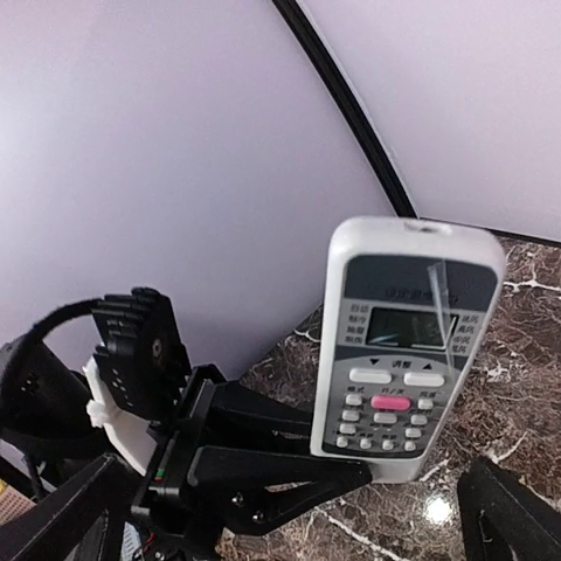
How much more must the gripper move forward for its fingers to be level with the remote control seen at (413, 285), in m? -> 0.036 metres ahead.
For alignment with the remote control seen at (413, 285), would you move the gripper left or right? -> For the remote control seen at (413, 285), it's right.
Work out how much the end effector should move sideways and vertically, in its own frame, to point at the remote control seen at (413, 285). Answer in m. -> It's 0.033 metres right and 0.039 metres up.
